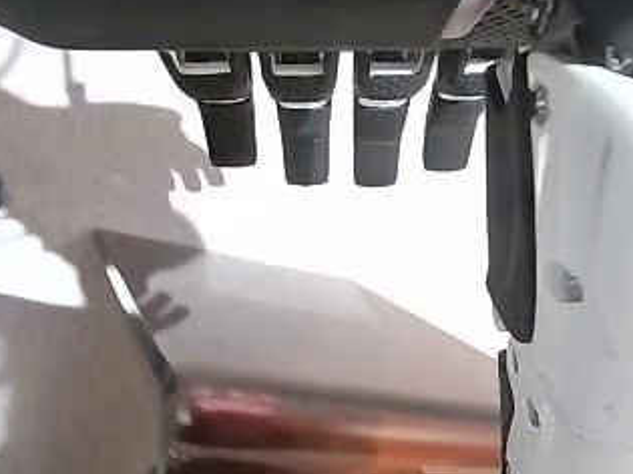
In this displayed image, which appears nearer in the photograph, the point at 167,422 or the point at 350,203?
the point at 167,422

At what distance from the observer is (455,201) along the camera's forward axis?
2.465 ft

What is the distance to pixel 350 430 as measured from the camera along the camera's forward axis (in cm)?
28.2

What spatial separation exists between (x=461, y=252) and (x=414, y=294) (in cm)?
7.9

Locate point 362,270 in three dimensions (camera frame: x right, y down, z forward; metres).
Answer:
(0.050, 0.036, 0.702)

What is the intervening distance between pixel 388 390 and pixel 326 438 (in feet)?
0.183

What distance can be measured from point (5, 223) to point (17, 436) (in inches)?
7.03

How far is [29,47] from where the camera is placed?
0.563m

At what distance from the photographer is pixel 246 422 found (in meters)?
0.260

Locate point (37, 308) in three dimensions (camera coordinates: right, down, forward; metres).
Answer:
(-0.237, 0.060, 0.566)

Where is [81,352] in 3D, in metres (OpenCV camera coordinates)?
(-0.205, 0.101, 0.580)

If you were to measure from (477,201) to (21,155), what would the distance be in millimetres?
487

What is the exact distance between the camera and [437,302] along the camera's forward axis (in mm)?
743

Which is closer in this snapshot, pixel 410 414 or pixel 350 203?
pixel 410 414

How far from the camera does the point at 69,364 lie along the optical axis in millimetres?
576

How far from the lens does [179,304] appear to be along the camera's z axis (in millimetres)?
380

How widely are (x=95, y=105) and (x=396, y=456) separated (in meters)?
0.433

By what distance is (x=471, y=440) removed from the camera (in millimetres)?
316

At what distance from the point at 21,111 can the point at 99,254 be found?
13.7 cm

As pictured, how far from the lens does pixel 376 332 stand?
45.3 centimetres
